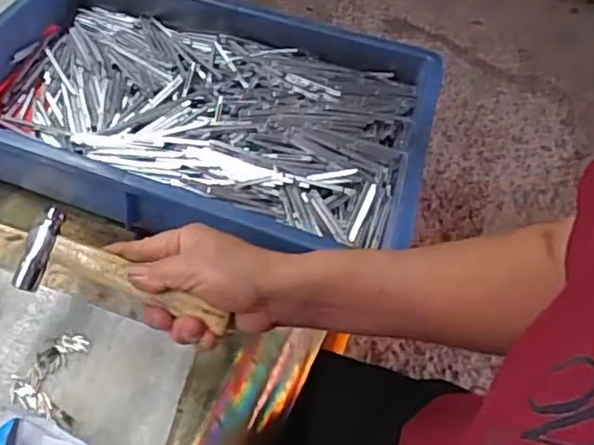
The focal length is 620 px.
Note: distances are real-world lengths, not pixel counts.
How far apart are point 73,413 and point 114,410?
2.8cm

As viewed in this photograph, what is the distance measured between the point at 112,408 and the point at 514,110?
1245 mm

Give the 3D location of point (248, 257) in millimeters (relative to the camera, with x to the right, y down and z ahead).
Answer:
(-32, 21, 402)

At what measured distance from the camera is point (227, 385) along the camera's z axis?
46.7 centimetres

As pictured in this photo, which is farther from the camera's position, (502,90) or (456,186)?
(502,90)

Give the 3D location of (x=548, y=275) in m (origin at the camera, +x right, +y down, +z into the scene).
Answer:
(0.143, 0.029, 0.396)

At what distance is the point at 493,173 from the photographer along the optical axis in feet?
4.429

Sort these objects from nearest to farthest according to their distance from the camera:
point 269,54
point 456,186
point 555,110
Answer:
1. point 269,54
2. point 456,186
3. point 555,110

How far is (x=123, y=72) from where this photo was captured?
2.018 feet

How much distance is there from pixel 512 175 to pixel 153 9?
0.918 meters

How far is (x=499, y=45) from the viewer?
1588 millimetres

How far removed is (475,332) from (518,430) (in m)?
0.122

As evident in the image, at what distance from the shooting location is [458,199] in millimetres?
1292

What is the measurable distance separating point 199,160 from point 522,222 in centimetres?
91.1

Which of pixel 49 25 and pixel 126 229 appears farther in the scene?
pixel 49 25

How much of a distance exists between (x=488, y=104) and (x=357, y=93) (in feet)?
3.098

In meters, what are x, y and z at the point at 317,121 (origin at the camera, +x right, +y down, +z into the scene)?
(0.017, -0.094, 0.575)

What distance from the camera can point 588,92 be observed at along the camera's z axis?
4.870ft

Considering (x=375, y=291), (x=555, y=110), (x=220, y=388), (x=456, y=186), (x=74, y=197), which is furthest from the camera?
(x=555, y=110)

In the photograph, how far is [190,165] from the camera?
1.761ft

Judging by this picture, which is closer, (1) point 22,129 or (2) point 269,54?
(1) point 22,129

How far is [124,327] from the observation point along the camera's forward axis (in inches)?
18.66

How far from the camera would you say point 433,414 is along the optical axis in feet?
1.528
